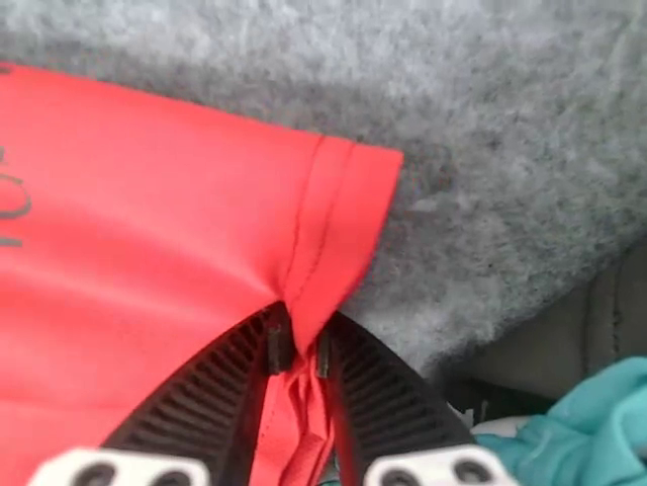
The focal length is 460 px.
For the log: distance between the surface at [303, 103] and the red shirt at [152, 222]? Just about 4.9 cm.
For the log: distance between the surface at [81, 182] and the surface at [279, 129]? Just about 5.2 cm.
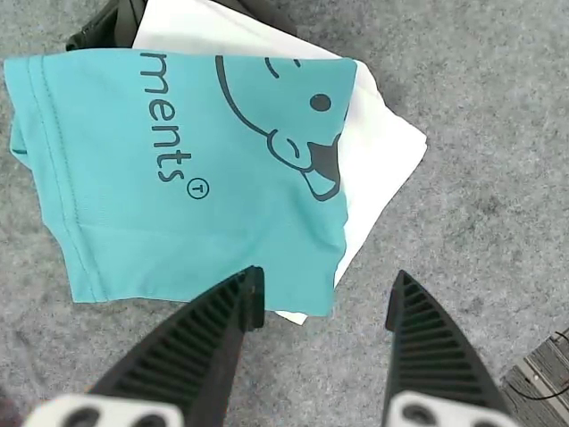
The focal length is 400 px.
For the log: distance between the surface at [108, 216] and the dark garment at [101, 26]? Just about 10.5 cm.
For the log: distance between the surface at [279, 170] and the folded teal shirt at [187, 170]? Just about 4.8 cm.
